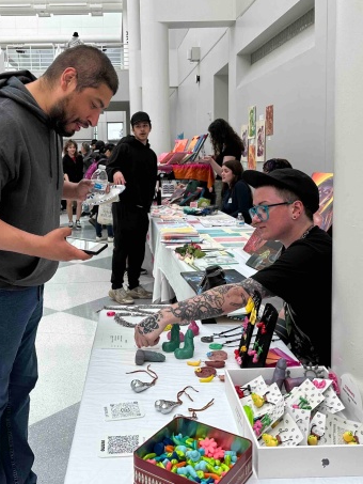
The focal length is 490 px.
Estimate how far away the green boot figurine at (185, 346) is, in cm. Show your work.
Edge pixels: (189, 328), (185, 359)
True size ≈ 9.4 cm
Size in pixels = √((189 - 185)² + (359 - 328)²) = 31 px
Depth = focal length × true size / size in pixels = 490 × 9.4 / 31 = 148.6 cm
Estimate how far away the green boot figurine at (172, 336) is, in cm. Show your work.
Edge pixels: (178, 324), (164, 352)
True size ≈ 9.8 cm
Size in pixels = √((178 - 164)² + (352 - 324)²) = 31 px
Depth = focal length × true size / size in pixels = 490 × 9.8 / 31 = 154.9 cm
